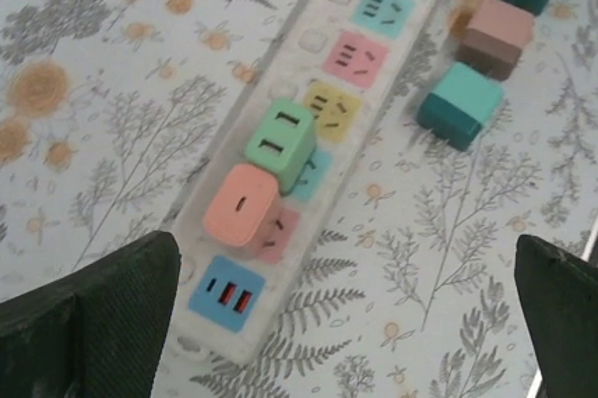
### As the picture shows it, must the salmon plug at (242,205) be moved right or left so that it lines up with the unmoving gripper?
right

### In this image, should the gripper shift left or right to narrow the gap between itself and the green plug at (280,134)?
left

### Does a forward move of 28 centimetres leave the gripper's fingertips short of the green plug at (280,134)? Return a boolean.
false

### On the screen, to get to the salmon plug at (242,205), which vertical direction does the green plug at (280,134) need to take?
down

